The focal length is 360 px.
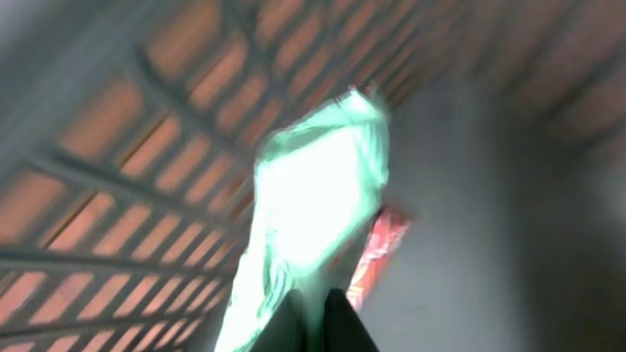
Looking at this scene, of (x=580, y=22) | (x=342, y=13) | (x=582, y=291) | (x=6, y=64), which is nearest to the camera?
(x=6, y=64)

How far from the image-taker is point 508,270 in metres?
0.263

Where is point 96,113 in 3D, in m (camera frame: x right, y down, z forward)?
(-0.075, -0.022, 0.123)

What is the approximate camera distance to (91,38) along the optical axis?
10.6 cm

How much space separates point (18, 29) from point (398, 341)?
0.896 ft

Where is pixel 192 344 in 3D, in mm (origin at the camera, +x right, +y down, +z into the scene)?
(-97, 137, 286)

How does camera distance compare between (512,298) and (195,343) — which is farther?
(195,343)

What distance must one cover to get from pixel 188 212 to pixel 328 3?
0.130 m

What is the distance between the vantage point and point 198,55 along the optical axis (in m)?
0.139

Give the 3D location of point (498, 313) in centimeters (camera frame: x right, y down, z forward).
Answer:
(13.4, 10.0, 25.6)

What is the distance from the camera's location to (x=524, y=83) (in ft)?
0.900

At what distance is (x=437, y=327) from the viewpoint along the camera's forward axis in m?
0.261

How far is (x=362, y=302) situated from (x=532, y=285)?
124mm

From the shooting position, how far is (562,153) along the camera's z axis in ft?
0.919

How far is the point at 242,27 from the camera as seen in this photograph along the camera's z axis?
14.5cm

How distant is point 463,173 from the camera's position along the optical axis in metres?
0.290

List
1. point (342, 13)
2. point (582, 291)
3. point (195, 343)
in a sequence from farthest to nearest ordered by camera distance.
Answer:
1. point (195, 343)
2. point (582, 291)
3. point (342, 13)

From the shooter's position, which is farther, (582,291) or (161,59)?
(582,291)

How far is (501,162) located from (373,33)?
15.3cm

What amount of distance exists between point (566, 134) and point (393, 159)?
0.134 m

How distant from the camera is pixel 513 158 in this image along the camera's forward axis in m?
0.287

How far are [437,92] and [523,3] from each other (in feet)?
0.315

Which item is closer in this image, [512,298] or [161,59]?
[161,59]
